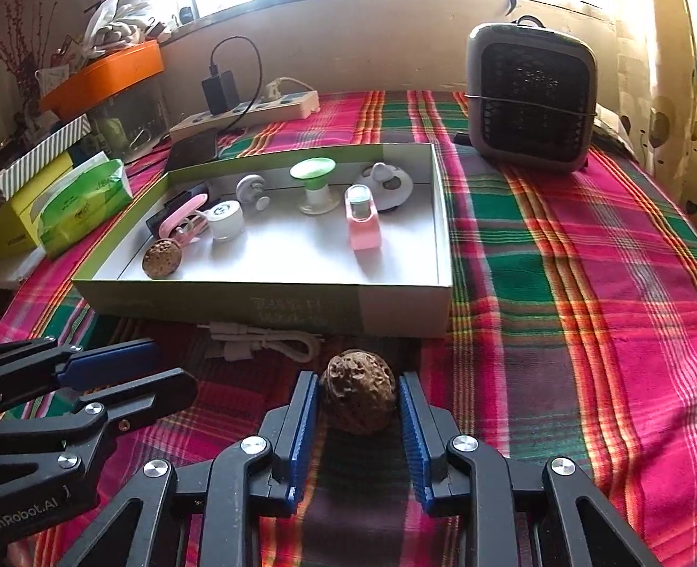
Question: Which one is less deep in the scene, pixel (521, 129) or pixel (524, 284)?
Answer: Pixel (524, 284).

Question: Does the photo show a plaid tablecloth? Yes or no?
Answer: Yes.

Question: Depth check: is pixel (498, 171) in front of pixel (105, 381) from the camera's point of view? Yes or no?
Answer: No.

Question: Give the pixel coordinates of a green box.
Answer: (271, 304)

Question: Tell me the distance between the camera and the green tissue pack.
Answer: 0.28 m.

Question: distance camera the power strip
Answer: 0.42 m.

